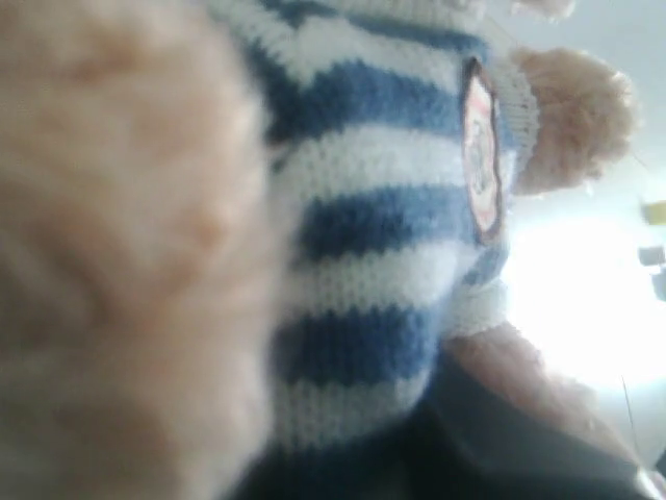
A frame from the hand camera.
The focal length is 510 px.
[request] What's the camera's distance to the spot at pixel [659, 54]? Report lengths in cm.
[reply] 75.6 cm
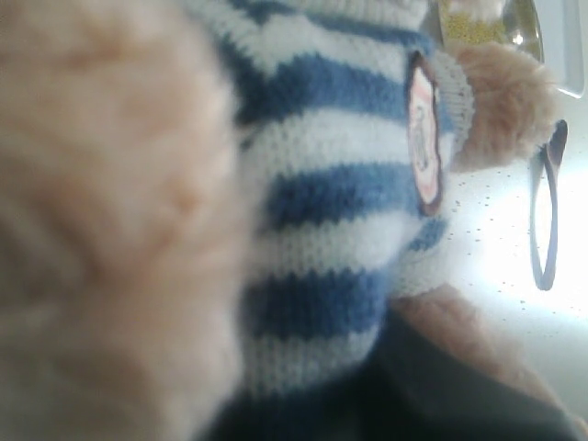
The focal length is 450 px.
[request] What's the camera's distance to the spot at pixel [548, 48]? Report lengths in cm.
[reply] 51.2 cm
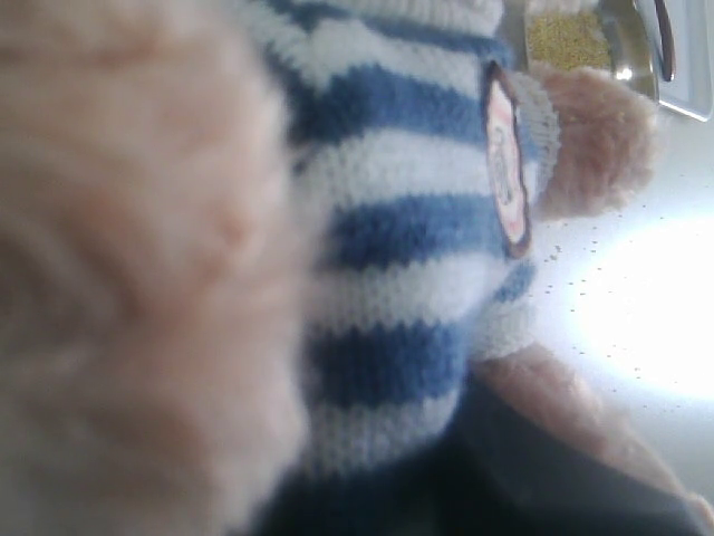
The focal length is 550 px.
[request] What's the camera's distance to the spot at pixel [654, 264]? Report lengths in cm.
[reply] 46.6 cm
